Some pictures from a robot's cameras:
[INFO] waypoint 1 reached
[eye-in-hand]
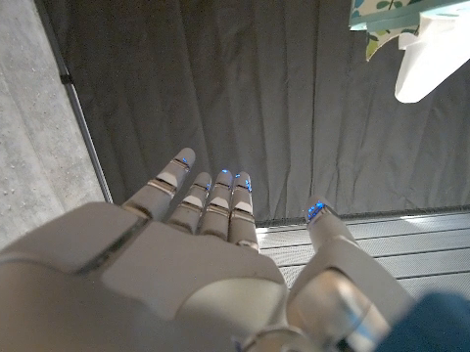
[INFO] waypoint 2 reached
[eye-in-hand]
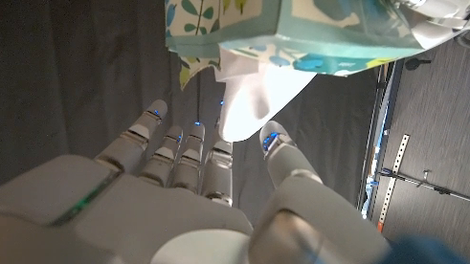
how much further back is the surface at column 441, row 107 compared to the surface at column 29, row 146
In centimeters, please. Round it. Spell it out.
Eighty-six centimetres

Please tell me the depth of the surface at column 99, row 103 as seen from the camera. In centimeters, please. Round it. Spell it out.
Fifty-six centimetres

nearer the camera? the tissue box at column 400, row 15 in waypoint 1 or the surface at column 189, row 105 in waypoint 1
The tissue box at column 400, row 15 in waypoint 1

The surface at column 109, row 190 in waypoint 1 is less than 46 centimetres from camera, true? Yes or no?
No

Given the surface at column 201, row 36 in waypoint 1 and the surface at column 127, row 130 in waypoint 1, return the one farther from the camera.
The surface at column 127, row 130 in waypoint 1

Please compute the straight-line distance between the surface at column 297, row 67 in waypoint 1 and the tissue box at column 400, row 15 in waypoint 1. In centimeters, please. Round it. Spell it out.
Fifty-seven centimetres

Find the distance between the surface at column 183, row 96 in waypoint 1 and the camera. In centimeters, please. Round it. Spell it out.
Seventy-one centimetres

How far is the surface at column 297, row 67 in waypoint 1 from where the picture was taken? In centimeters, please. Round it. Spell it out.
Sixty-six centimetres

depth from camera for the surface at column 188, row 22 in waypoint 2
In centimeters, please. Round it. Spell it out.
Eleven centimetres

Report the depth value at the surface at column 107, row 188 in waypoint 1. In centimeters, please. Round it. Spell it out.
Eighty-three centimetres

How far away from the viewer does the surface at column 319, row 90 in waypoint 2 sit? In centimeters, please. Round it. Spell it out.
Eighty-six centimetres

